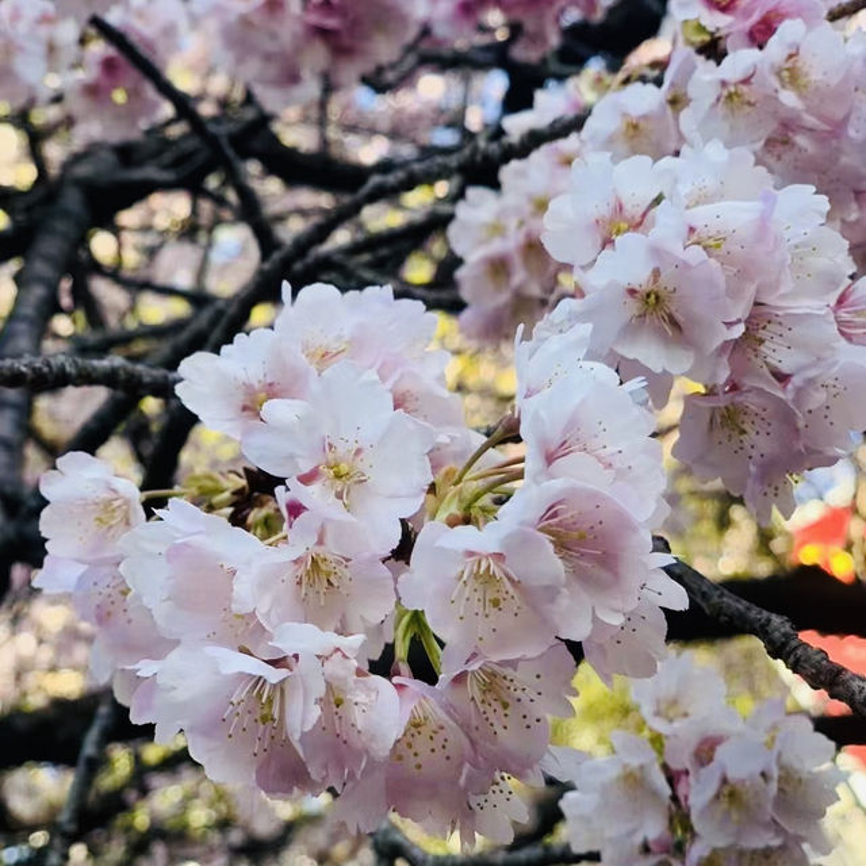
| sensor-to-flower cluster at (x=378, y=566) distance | 313 millimetres |
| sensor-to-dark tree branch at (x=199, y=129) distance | 593 millimetres |
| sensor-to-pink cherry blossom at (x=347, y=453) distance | 320 millimetres |
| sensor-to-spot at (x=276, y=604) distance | 310 millimetres |
